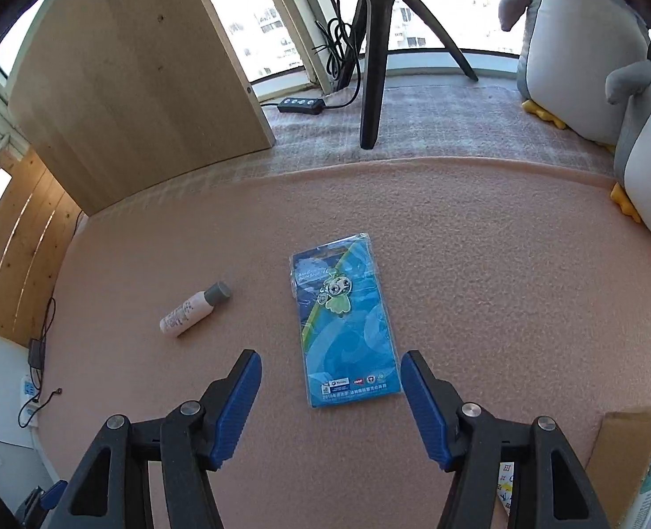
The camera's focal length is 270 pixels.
Pixel x=262, y=70 and pixel x=314, y=417: distance? Use metres. No need to be exact. Number only.
0.44
Pixel x=498, y=140 and pixel x=274, y=89: distance? Use metres. No need to be exact. Number only.
0.30
Pixel x=516, y=420 and pixel x=228, y=90: distance? Use metres. No need to be exact. Number only.
0.36
is pixel x=368, y=321 nearer to camera compared to pixel x=262, y=70
Yes
